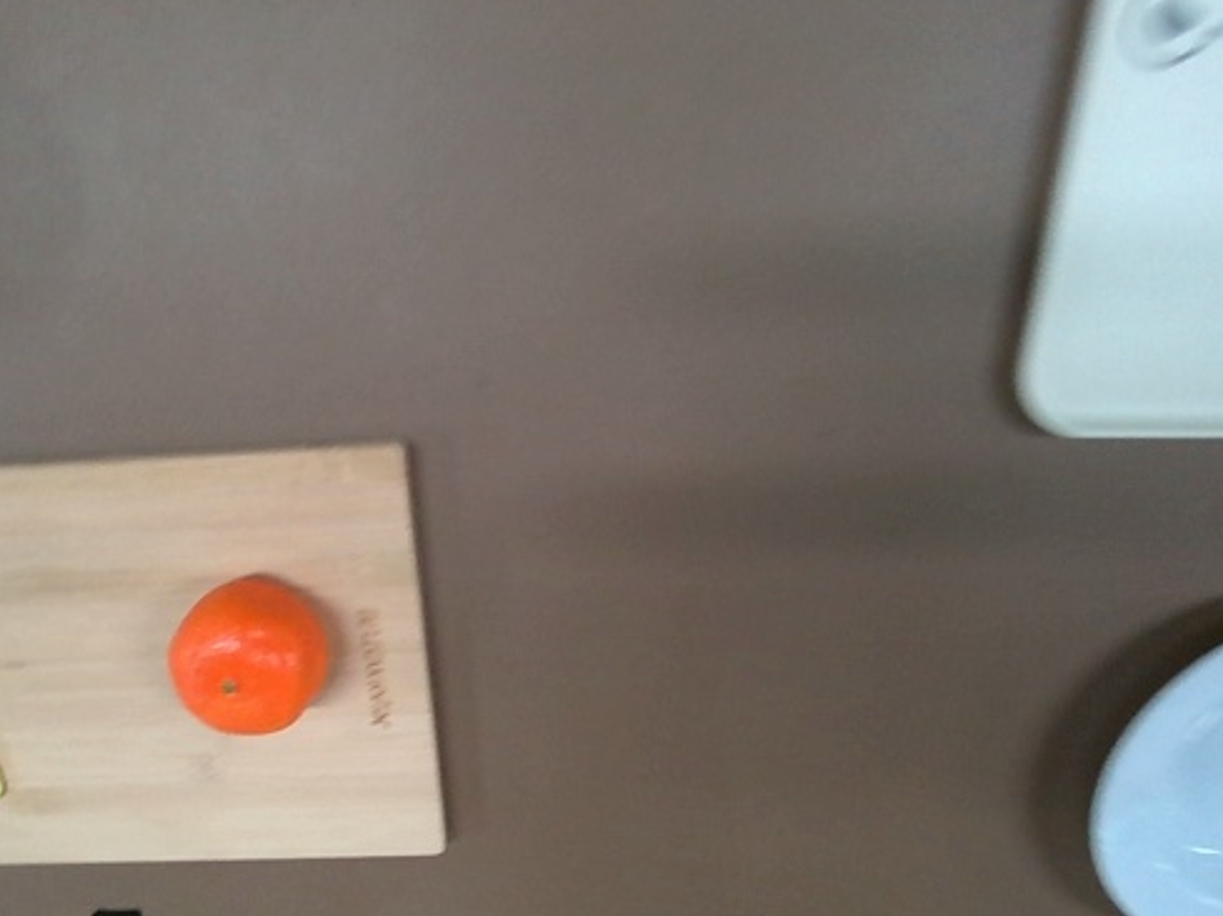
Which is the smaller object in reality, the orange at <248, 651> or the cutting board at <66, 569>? orange
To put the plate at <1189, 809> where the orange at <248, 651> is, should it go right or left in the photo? left
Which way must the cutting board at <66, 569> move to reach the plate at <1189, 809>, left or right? right
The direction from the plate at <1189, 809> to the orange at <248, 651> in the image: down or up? up
